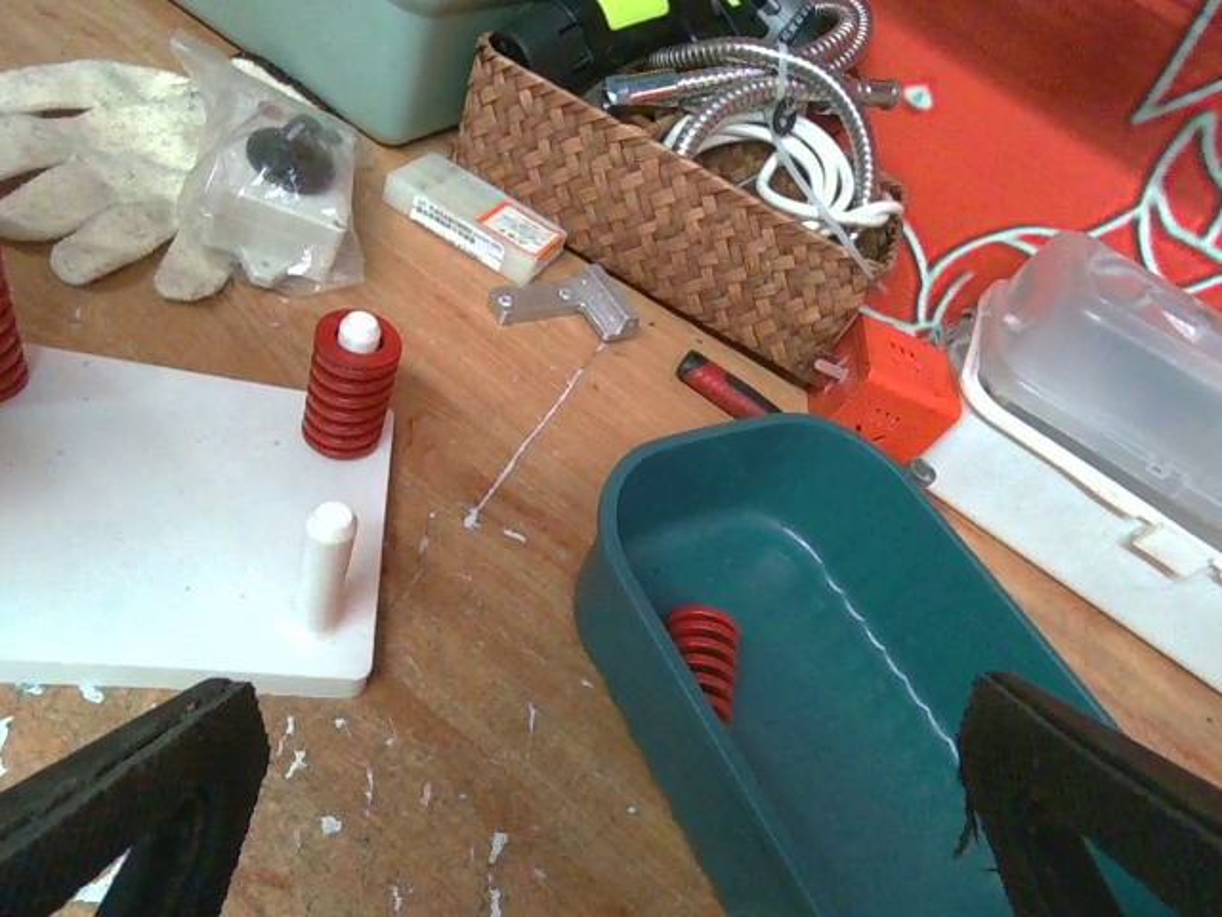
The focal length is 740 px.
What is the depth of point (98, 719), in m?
0.21
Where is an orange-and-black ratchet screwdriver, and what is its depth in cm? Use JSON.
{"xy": [697, 371], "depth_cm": 40.7}
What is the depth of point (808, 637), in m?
0.33
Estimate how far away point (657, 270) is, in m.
0.43
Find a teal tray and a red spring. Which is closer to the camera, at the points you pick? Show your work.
Teal tray: pixel (821, 803), depth ≈ 28.0 cm
Red spring: pixel (350, 390), depth ≈ 25.4 cm
Depths: 25.4 < 28.0
Closer: red spring
